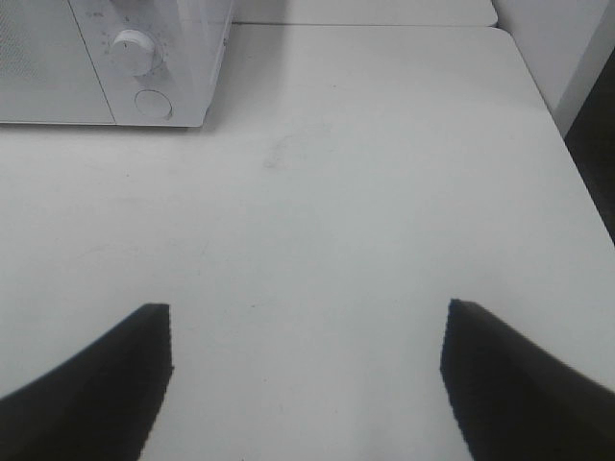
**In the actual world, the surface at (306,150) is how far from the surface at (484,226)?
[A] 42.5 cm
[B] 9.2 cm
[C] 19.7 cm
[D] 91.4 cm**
C

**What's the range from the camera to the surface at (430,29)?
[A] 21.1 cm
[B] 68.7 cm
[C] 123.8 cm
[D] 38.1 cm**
B

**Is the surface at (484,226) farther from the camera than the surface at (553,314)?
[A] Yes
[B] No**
A

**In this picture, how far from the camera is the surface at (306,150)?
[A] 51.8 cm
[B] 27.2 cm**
A

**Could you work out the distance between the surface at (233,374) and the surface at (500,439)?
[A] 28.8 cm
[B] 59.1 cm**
A

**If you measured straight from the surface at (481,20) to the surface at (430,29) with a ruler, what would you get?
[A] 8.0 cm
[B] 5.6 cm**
A

